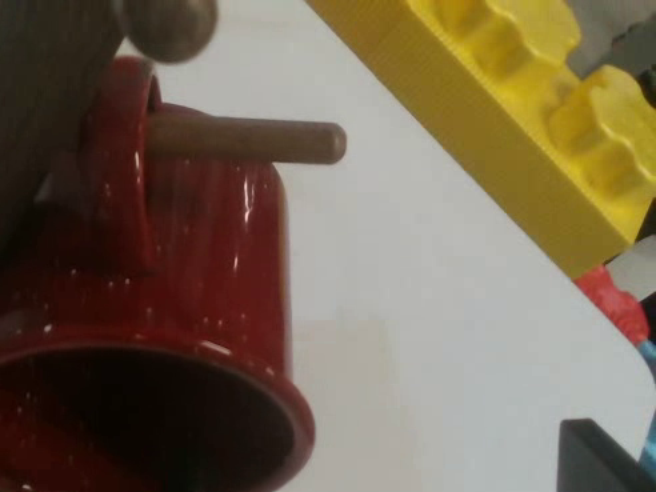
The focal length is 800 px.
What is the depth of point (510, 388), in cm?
42.3
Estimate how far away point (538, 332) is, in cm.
45.4
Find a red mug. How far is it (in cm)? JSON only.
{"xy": [198, 392], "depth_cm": 26.3}
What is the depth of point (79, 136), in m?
0.175
